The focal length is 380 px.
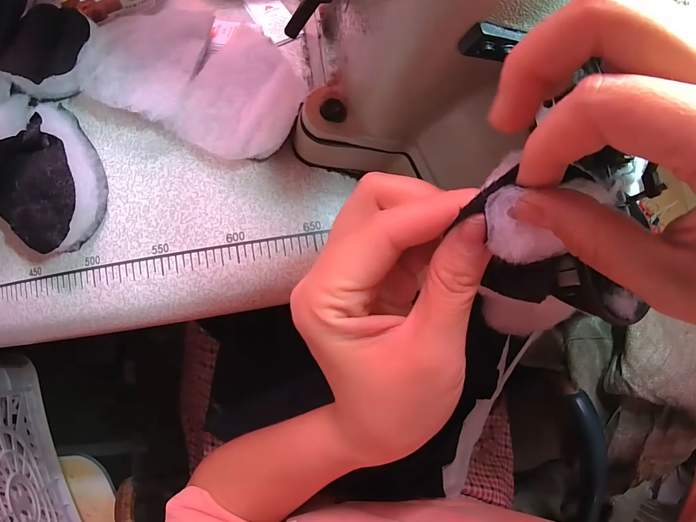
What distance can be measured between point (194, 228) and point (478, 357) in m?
0.246

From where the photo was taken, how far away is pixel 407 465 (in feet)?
0.963

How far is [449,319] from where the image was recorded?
4.78 inches

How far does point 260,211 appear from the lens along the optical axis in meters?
0.241

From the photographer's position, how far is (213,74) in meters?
0.221

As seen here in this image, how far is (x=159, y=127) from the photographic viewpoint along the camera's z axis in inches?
8.52

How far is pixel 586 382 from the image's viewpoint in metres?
0.408

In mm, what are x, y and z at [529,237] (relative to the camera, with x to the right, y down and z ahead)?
(54, -7, 106)

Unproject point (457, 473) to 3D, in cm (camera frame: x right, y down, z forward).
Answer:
(9.3, 19.7, 30.0)

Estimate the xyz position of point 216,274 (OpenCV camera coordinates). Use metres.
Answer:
(-0.083, 0.008, 0.230)

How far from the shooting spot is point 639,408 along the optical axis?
0.373m

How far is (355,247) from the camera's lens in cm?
12.5

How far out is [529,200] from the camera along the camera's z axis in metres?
0.101
